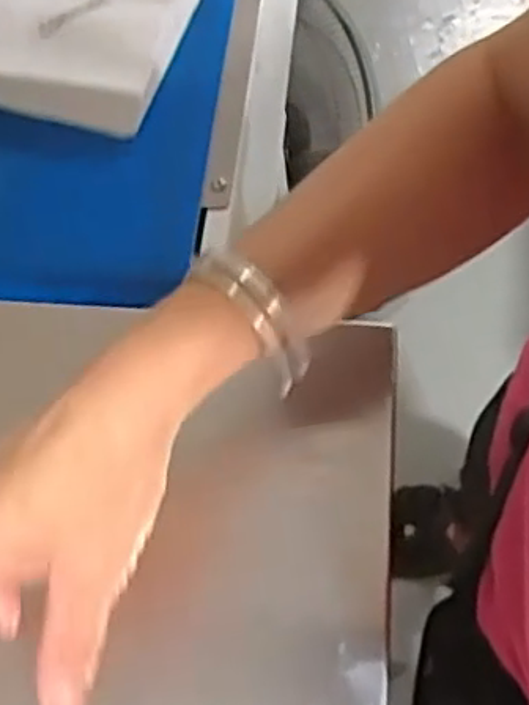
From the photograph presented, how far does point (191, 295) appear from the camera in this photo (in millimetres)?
373

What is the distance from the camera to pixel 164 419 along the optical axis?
35.8 cm

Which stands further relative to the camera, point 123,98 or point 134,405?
point 123,98

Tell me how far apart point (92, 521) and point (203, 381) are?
6.3cm

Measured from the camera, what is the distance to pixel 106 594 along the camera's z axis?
1.184 ft

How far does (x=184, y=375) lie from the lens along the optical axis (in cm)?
35.9

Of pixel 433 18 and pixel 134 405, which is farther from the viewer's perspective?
pixel 433 18

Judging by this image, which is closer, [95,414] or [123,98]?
[95,414]

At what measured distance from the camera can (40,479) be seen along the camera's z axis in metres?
0.341

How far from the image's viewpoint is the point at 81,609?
14.06 inches

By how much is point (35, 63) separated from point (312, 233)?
274mm

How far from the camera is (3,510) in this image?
337mm

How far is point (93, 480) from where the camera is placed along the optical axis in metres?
0.347

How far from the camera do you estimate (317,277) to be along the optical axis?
0.367m

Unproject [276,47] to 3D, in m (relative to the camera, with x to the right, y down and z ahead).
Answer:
(0.009, -0.268, 0.765)

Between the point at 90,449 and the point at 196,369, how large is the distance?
0.157ft

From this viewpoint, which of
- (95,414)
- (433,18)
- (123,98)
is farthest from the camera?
(433,18)

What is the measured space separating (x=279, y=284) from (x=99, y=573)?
0.123 m

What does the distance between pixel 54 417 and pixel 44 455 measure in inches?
0.57

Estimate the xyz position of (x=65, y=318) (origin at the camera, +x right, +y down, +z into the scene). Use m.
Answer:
(-0.108, -0.021, 0.508)

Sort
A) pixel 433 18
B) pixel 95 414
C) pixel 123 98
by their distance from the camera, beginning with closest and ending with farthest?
pixel 95 414 < pixel 123 98 < pixel 433 18

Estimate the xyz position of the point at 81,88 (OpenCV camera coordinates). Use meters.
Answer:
(-0.112, -0.160, 0.537)

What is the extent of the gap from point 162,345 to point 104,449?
0.142 ft
